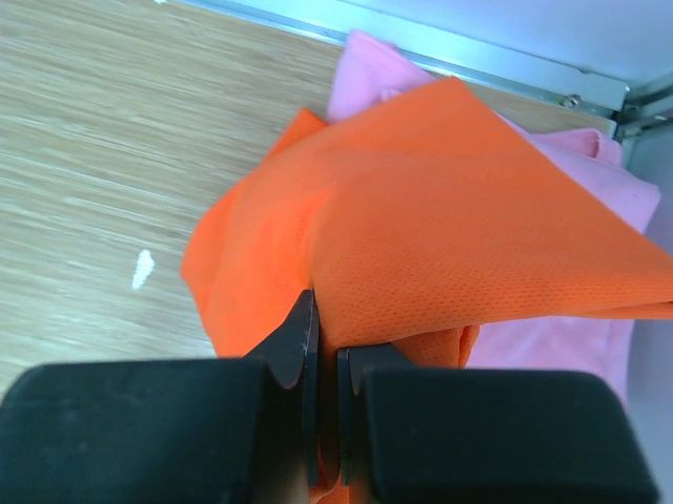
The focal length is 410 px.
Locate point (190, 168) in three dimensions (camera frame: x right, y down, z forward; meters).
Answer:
(-0.105, -0.059, 0.292)

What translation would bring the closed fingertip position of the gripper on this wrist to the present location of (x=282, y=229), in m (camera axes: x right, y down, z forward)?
(-0.022, -0.028, 0.037)

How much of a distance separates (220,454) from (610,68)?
0.369 metres

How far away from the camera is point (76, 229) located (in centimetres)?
29.3

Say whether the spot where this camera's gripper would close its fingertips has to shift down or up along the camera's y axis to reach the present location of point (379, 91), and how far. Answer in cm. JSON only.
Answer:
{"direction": "up", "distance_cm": 12.4}

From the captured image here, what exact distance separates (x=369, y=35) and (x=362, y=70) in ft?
0.077

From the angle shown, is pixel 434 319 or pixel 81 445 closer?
pixel 81 445

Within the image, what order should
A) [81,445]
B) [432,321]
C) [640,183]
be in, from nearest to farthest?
[81,445] < [432,321] < [640,183]

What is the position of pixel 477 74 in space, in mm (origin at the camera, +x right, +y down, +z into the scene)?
(103, -132, 302)

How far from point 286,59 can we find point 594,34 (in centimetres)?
20.4

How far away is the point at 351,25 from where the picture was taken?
0.969ft

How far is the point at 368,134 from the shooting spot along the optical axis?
23.1 cm

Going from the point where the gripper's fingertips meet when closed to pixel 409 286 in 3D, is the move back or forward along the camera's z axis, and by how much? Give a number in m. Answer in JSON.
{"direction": "back", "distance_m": 0.037}

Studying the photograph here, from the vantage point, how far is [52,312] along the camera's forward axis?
296mm

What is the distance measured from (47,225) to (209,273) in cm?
13.1

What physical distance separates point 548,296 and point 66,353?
322 millimetres

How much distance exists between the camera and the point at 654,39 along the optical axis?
253mm

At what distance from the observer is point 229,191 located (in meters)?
0.271

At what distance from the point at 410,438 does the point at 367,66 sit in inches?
10.85

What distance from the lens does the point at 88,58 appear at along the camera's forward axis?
0.286 metres

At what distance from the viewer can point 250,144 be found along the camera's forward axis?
0.957 feet

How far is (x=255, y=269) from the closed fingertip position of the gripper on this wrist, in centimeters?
6.6

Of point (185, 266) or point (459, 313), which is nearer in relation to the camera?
point (459, 313)

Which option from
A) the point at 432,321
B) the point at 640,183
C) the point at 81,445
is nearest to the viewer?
the point at 81,445

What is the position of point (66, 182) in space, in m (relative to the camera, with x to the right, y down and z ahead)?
(-0.194, -0.050, 0.291)

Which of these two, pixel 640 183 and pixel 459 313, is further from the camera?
pixel 640 183

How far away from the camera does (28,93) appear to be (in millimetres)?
287
